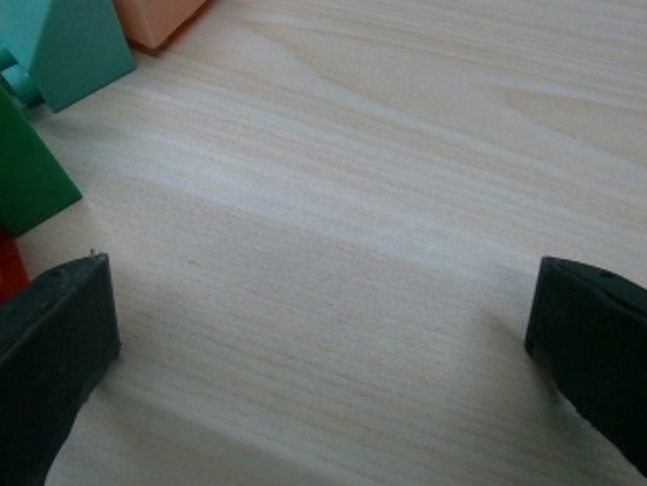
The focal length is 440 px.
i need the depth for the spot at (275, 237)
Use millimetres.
110 millimetres from the camera.

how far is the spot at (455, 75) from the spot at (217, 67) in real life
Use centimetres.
Roughly 7.5 centimetres.

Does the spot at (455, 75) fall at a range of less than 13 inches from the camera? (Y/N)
Y

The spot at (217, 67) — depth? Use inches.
Roughly 5.4 inches.

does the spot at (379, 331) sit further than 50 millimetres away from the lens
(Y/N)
Y

